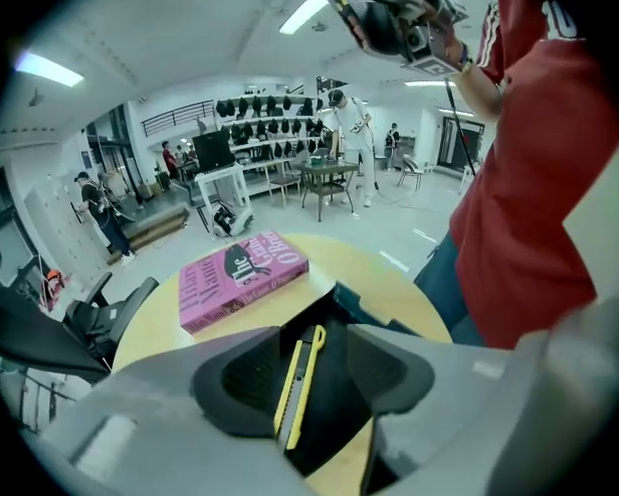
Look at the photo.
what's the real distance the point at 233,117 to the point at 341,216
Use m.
2.27 metres
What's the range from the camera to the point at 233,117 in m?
1.77 metres
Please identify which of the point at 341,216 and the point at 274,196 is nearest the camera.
the point at 341,216
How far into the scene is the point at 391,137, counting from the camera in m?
3.62 metres
